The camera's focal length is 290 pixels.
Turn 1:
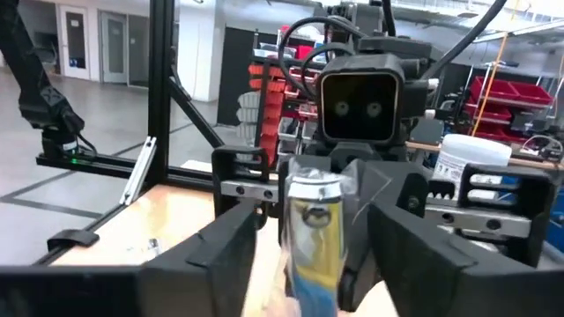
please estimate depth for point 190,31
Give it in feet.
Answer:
15.5 feet
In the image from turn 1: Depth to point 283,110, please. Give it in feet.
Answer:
8.1 feet
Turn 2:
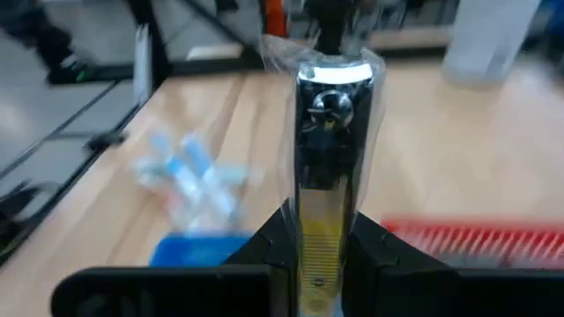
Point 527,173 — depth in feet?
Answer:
1.0 feet
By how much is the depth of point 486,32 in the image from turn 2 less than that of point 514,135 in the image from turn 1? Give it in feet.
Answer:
9.7 feet
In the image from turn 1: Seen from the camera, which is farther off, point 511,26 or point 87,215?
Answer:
point 511,26
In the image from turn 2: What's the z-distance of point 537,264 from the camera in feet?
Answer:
0.6 feet
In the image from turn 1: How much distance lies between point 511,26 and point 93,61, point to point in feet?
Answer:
22.0 feet
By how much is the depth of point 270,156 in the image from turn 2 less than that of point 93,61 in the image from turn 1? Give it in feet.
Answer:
14.7 feet
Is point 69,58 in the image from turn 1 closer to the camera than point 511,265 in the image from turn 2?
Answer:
no
